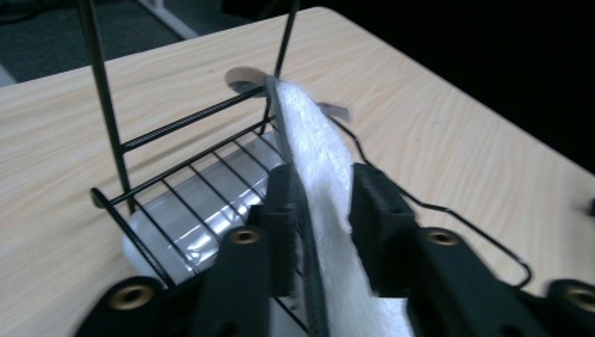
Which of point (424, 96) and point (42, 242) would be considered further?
point (424, 96)

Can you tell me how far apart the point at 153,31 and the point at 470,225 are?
171.6 cm

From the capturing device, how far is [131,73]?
0.26m

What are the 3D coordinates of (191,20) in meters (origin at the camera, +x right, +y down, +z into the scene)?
(-0.602, -0.842, 1.719)

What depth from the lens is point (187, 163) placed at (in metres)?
0.18

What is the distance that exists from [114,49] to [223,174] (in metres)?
1.50

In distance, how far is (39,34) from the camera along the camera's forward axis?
1.28 m

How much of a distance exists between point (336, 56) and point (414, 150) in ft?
0.52

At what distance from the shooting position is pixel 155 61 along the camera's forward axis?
0.28 metres

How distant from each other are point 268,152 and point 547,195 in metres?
0.31

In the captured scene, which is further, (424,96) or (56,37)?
(56,37)

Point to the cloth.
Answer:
[316, 156]

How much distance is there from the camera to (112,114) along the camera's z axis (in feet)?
0.40

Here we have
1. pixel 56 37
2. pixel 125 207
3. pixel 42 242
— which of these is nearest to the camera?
pixel 42 242

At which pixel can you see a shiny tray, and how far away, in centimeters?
(197, 211), 17.3 centimeters

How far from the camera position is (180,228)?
0.16 metres

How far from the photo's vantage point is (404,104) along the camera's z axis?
355 mm

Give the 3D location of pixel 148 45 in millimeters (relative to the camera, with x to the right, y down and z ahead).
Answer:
(-716, -589, 1448)

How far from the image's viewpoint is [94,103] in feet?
0.76
